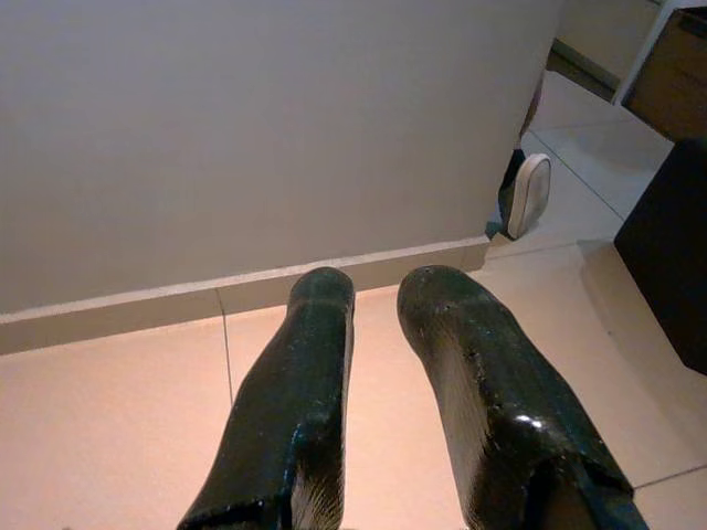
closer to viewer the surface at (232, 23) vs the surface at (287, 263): the surface at (232, 23)
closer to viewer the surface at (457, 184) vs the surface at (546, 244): the surface at (457, 184)
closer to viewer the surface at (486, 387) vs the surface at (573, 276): the surface at (486, 387)
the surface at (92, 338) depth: 868 mm
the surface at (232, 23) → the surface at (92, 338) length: 654 mm
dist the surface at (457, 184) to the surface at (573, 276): 387 mm
